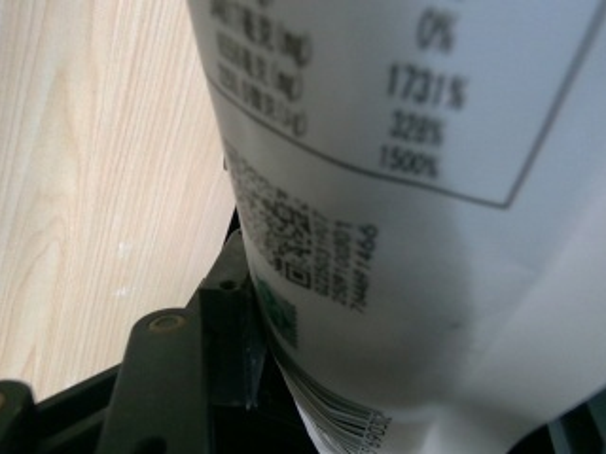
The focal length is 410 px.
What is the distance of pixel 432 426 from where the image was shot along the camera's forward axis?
0.240ft

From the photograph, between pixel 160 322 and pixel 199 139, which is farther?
pixel 199 139

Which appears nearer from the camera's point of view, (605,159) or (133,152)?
(605,159)

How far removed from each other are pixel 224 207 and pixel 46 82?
332 millimetres

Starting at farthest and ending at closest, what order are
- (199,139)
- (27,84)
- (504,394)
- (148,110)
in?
(199,139) → (148,110) → (27,84) → (504,394)

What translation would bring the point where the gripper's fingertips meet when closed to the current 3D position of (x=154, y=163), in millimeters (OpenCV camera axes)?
(-119, -51, 182)

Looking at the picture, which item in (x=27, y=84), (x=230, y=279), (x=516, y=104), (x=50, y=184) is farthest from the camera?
(x=50, y=184)

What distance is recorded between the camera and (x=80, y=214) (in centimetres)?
23.4

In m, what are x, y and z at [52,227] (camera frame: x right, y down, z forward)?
(-0.127, 0.000, 0.215)

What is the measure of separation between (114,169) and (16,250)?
0.239 feet

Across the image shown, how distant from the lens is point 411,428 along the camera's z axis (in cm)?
7.6

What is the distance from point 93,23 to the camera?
0.625ft

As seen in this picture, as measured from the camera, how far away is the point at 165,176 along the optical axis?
31.9 cm

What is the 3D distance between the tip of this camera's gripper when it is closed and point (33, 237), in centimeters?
17.1

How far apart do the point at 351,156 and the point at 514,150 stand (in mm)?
17

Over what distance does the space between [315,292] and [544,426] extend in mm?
41

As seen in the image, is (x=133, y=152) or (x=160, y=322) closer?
(x=160, y=322)

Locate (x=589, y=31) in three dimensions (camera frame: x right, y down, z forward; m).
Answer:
(0.024, -0.016, 0.033)

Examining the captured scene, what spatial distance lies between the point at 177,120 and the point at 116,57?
8.9 cm

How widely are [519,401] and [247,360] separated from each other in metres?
0.04

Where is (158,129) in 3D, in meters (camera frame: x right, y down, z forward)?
(-0.096, -0.065, 0.280)

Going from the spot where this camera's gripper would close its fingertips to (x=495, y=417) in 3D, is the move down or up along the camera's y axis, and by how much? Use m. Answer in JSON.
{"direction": "down", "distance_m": 0.025}

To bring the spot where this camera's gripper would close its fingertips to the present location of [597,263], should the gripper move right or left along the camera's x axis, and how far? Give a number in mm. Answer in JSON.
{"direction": "right", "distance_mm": 19}

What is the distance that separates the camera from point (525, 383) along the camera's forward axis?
5.9 centimetres

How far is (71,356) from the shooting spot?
0.28 meters

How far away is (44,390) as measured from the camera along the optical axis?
27.0 cm

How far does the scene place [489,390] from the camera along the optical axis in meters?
0.06
